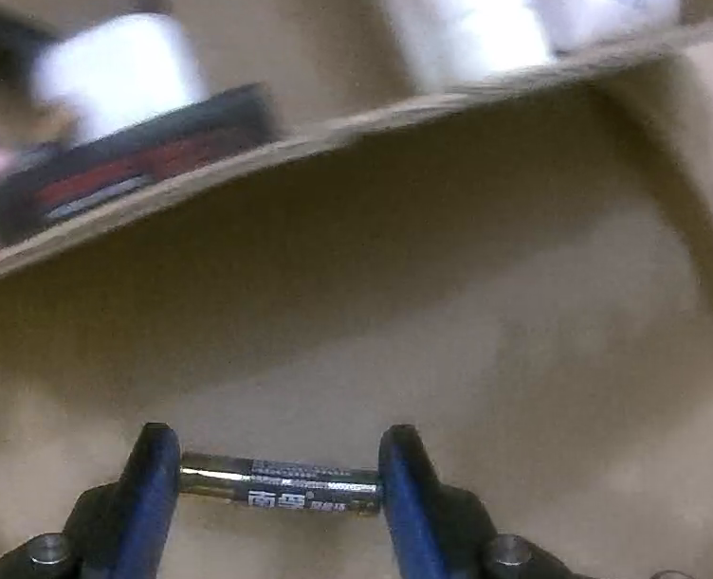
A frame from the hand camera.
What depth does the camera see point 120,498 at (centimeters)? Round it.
About 8 centimetres
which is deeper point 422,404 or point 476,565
Point 422,404
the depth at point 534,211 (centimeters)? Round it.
About 17 centimetres
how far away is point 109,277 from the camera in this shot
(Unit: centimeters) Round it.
About 16 centimetres
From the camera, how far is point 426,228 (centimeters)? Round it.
About 17 centimetres
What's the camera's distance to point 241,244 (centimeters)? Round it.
About 16 centimetres
